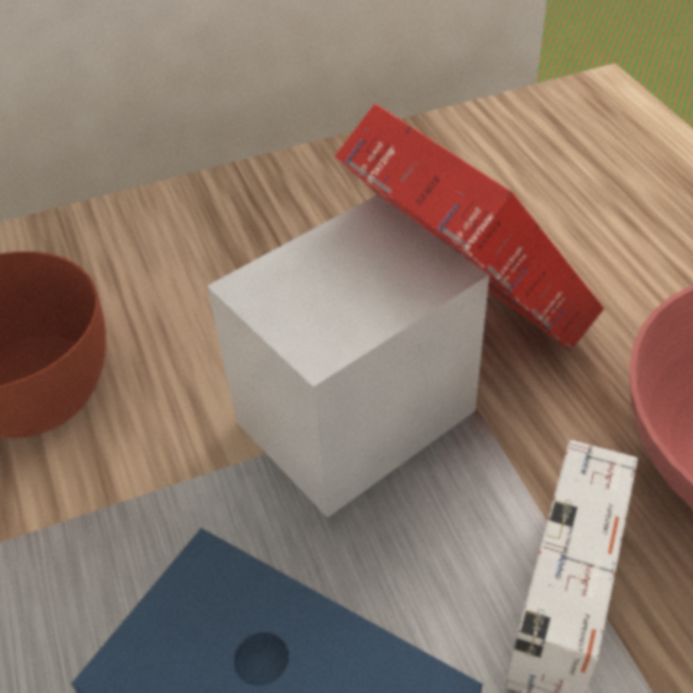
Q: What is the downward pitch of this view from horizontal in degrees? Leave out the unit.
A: 47
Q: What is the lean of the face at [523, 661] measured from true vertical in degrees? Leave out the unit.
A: 0
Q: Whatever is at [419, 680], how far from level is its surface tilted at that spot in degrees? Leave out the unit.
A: 0
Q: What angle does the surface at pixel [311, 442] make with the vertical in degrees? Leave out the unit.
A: 0
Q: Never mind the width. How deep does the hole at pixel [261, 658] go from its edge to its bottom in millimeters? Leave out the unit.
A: 8
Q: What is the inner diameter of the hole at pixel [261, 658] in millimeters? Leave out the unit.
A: 24
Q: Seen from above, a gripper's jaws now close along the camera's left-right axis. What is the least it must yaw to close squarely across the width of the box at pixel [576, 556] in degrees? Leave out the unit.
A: 24
